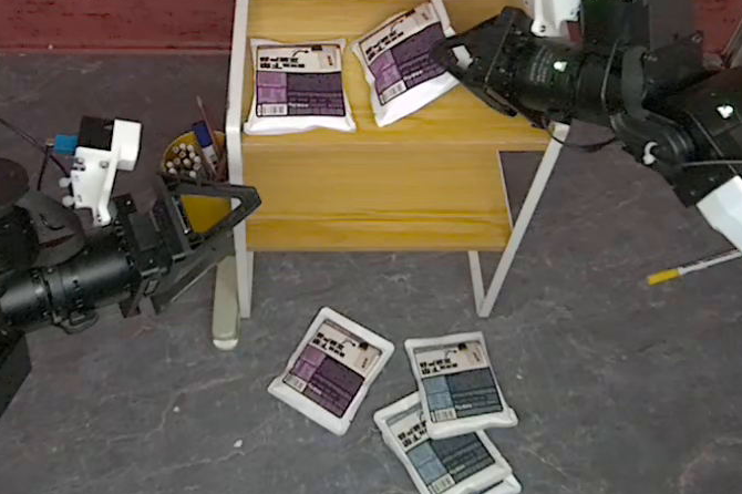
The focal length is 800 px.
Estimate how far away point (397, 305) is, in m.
0.978
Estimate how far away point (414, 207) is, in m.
0.846
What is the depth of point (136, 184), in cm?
108.0
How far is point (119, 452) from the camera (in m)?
0.860
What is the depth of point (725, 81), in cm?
50.0
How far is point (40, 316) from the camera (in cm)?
53.9
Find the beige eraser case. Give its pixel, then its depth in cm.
(226, 292), 93.2 cm
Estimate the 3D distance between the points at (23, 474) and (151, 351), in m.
0.179
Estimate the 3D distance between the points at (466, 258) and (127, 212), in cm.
56.7
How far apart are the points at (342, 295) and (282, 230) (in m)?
0.183
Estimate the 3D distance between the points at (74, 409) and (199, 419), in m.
0.140
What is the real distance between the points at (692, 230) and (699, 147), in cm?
62.9
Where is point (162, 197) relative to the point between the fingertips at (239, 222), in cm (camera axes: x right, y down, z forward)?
-4.4, -2.6, -8.7
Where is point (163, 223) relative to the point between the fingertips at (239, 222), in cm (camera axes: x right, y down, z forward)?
-4.2, -1.0, -9.4
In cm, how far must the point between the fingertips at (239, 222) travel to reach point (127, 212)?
10.4
